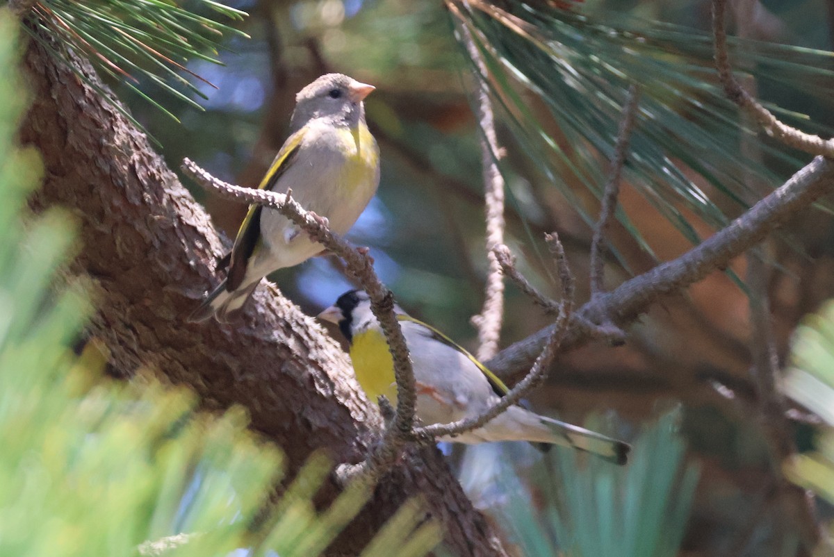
Input: How long is the bird at pixel (450, 383) in actual size?
A) 6.6 cm
B) 12.0 cm
Output: B
Input: Find the distance between the dry brown branch at pixel (493, 208) and the camera.
A) 89.7 cm
B) 189.5 cm
C) 400.3 cm
D) 42.5 cm
Output: D
Input: Estimate how far from the lens the bird with gray head at pixel (315, 185) is.
A) 10.0 cm
B) 40.4 cm
C) 16.0 cm
D) 25.4 cm
Output: B
Input: How far away from the viewer does the bird at pixel (450, 383) sit?
A) 27.4 cm
B) 16.5 cm
C) 10.0 cm
D) 45.3 cm
Output: D
